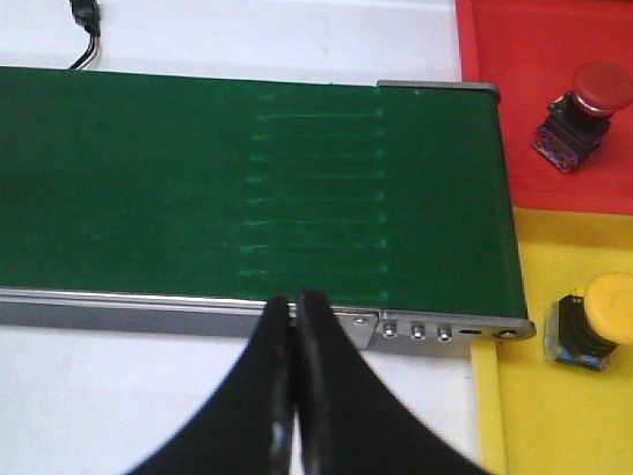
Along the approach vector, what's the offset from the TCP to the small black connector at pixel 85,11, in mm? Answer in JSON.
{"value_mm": 397}
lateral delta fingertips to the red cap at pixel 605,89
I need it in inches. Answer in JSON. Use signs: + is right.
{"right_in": 7.4}
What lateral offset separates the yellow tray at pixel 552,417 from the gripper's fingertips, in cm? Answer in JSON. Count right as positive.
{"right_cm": 14.5}
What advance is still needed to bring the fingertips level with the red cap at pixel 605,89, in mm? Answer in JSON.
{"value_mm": 255}
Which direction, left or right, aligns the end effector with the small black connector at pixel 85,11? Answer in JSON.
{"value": "left"}
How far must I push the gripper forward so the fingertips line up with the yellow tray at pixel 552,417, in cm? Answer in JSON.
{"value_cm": 16.6}
